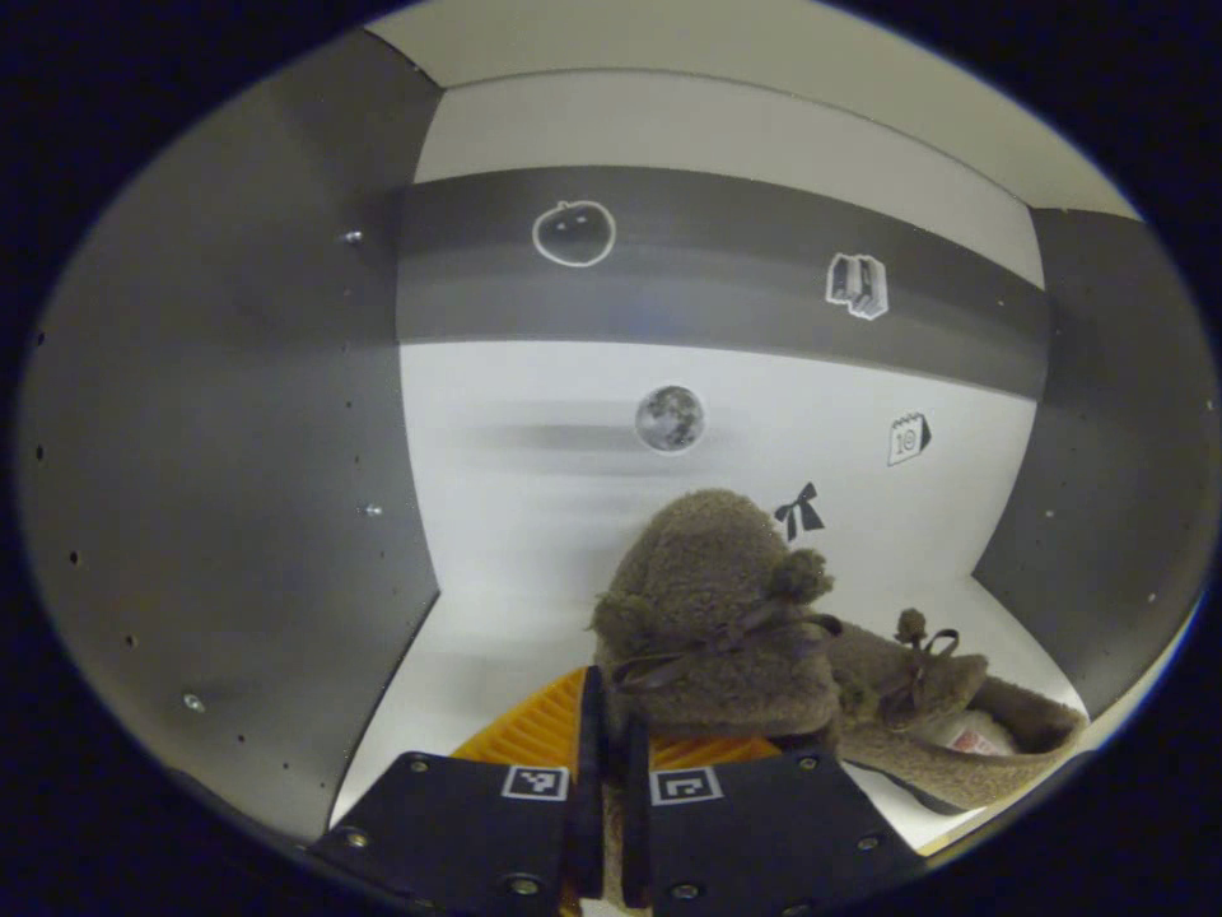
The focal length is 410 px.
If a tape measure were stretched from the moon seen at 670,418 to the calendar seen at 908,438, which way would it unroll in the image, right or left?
Right.
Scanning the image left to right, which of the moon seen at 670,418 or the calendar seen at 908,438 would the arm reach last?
The calendar.
